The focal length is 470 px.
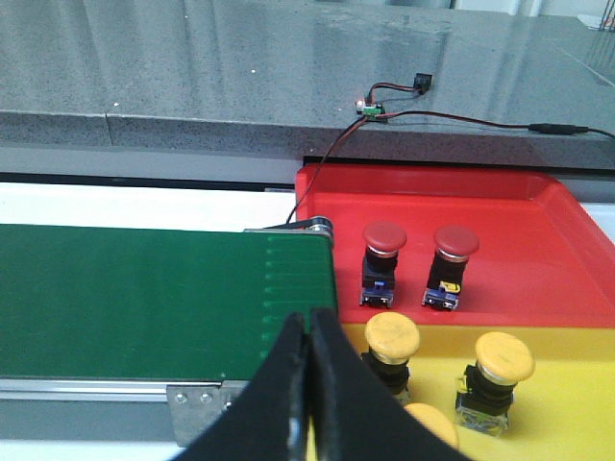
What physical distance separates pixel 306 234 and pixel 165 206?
0.724ft

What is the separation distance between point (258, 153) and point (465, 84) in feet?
1.064

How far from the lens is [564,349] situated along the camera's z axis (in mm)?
402

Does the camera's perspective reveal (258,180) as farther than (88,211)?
Yes

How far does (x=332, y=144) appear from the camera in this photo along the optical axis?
547mm

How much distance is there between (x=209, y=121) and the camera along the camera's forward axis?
53.1 centimetres

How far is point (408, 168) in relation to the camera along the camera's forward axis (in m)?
0.582

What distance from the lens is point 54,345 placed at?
31.1cm

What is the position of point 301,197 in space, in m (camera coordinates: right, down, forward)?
(-0.004, -0.025, 0.529)

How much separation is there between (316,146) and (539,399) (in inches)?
13.12

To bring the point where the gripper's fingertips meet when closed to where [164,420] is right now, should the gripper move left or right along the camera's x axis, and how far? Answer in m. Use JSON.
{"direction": "left", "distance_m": 0.096}

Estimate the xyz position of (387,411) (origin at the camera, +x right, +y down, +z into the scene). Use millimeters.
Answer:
(13, 29, 73)

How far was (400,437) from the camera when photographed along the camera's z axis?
0.065 metres

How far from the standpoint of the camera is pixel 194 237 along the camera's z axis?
1.321 ft

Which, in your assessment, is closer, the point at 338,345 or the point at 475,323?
the point at 338,345

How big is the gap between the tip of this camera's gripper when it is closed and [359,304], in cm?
33.2

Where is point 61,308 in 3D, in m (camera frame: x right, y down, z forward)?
(-0.171, 0.063, 0.335)

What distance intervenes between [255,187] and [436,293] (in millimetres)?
273

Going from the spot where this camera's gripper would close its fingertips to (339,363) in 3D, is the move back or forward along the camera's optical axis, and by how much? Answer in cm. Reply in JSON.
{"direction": "back", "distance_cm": 2.8}

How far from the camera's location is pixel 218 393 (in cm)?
29.7

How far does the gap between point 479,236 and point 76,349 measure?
16.70 inches

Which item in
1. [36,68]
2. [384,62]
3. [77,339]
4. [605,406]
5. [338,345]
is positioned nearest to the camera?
[338,345]

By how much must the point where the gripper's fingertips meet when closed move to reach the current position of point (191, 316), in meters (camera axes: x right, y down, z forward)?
(-0.083, 0.037, 0.219)

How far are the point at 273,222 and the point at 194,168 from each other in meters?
0.126

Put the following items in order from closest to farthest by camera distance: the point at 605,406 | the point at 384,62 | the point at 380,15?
the point at 605,406
the point at 384,62
the point at 380,15

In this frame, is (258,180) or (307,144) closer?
(307,144)

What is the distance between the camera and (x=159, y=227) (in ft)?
1.735
